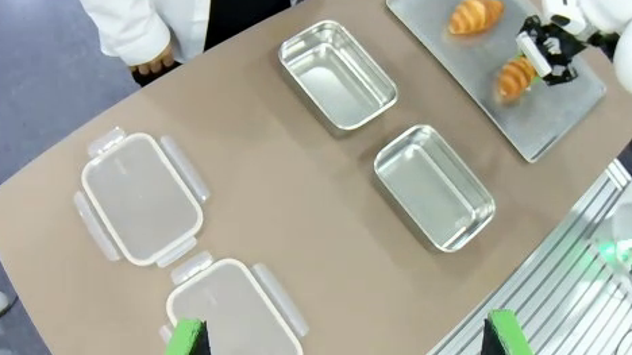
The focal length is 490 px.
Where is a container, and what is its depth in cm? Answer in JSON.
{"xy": [330, 69], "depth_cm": 81.2}
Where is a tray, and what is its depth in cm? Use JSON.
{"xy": [430, 184], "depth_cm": 77.7}
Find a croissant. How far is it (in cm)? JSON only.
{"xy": [477, 15], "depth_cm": 86.9}
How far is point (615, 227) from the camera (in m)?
0.973
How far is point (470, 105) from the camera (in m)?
0.850
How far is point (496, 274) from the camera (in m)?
0.757
